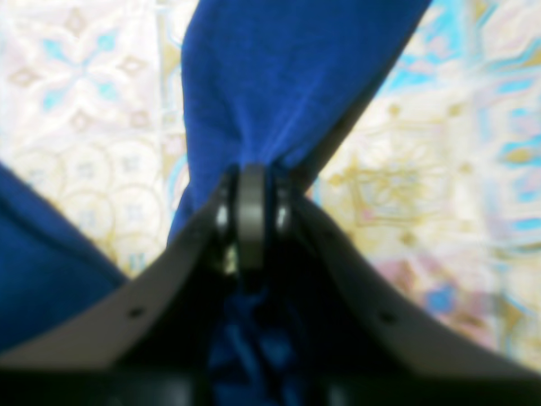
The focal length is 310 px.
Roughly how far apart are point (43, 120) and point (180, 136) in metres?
0.082

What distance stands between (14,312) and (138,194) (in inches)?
3.25

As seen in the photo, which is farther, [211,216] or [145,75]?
[145,75]

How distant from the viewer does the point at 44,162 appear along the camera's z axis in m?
0.175

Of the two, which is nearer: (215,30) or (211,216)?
(211,216)

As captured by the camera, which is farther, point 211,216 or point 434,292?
point 434,292

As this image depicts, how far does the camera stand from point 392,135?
178 millimetres

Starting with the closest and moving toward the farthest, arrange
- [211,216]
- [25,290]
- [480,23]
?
[211,216]
[25,290]
[480,23]

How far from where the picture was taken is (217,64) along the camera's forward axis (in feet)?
0.513

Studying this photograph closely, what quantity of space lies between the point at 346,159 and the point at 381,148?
21mm

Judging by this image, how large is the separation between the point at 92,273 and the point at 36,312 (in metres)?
0.030

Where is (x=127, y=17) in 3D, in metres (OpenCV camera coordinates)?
(-0.086, -0.111, 0.181)

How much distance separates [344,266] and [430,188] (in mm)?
130

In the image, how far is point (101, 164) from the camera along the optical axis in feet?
0.575

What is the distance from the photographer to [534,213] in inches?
6.94

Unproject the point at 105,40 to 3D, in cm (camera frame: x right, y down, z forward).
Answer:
(-9.9, -9.7, 18.0)

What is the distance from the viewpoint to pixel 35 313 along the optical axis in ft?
0.483

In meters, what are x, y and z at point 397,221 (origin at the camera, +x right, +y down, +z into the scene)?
(0.071, 0.010, 0.175)

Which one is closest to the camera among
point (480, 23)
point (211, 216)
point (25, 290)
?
point (211, 216)

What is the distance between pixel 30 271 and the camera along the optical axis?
150mm

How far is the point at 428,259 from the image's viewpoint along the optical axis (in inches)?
6.86

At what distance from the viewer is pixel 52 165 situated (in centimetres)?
17.5
